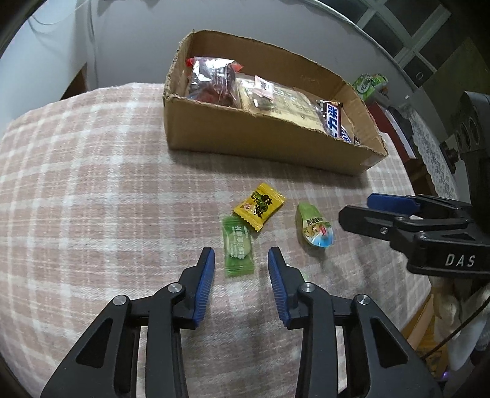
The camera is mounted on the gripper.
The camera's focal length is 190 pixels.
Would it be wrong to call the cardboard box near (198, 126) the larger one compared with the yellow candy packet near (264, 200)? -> No.
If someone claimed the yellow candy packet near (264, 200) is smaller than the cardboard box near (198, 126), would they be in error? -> No.
